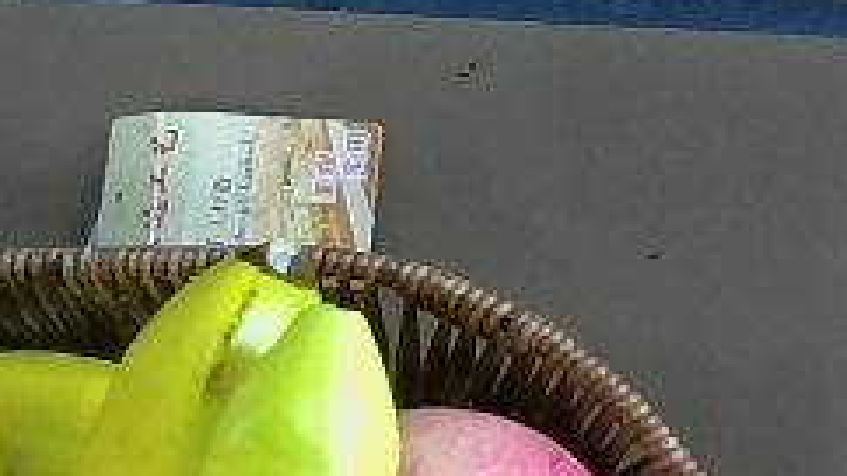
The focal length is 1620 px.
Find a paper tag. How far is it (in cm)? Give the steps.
Position in the image: (194, 180)
Opposite edges: (107, 179), (377, 182)
Apparent size = sqrt((377 - 107)^2 + (182 - 179)^2) = 270 px
Physical size: about 7.0 cm
Distance = focal length * physical size / apparent size = 1620 * 7.0 / 270 = 42.0 cm
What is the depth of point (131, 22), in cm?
41.5
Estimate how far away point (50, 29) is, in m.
0.419
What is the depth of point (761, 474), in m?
0.380
